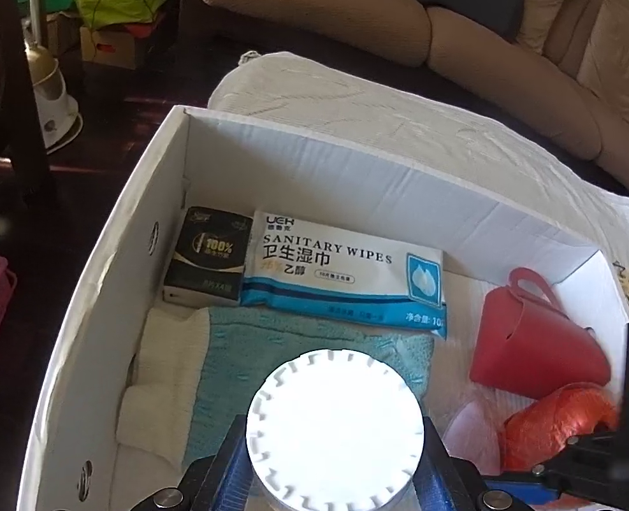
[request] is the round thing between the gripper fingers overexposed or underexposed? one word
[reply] Overexposed
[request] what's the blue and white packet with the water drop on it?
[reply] It's a pack of sanitary wipes.
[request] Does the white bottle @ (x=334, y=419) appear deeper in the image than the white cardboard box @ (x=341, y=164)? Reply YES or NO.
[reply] NO
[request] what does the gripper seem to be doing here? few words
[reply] moving a white-topped item over a box
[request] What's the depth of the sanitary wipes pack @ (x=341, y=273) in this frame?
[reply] about 0.290 m
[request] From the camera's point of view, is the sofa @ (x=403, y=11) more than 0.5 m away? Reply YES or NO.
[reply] YES
